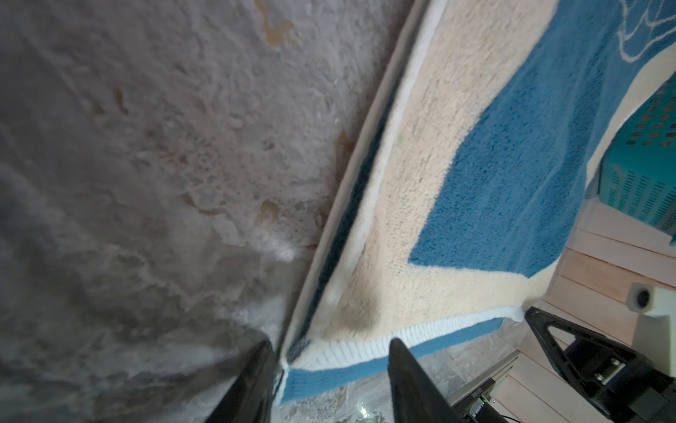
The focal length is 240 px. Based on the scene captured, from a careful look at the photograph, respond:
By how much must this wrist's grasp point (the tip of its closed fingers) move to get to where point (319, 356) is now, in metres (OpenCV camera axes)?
(-0.004, 0.005, 0.008)

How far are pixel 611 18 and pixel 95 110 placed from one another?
0.23 meters

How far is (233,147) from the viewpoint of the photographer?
0.206ft

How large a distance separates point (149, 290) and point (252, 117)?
0.05 m

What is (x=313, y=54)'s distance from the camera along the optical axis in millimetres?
66

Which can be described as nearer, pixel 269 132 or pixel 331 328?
pixel 269 132

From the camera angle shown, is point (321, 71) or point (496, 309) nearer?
point (321, 71)

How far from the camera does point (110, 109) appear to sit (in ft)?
0.16

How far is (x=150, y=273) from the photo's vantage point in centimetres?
6.2

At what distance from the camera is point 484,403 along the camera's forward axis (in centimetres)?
41.7

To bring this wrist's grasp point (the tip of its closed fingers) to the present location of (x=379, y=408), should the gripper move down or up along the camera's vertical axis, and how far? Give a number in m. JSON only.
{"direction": "down", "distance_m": 0.089}

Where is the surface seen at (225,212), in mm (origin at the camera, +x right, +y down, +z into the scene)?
(-30, -1, 67)

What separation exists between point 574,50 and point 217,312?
19.2 cm

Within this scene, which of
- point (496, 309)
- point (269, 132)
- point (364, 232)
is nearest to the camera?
point (269, 132)

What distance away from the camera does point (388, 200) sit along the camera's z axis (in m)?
0.09

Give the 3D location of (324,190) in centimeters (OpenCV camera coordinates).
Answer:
(-0.3, -0.9, 8.4)

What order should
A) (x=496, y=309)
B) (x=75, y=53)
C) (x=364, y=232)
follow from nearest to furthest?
(x=75, y=53), (x=364, y=232), (x=496, y=309)

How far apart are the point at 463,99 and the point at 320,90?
0.185 feet

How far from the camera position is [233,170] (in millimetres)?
65

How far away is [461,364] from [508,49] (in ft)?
1.05

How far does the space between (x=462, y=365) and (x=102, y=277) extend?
1.197 feet

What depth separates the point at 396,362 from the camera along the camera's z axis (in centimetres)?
8.1

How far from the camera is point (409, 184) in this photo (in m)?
0.09

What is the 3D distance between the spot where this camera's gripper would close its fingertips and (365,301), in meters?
0.03

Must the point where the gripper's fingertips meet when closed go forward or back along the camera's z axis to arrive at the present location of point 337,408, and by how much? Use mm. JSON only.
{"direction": "forward", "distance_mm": 53}

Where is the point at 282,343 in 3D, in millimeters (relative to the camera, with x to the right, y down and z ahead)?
(-20, 49, 98)
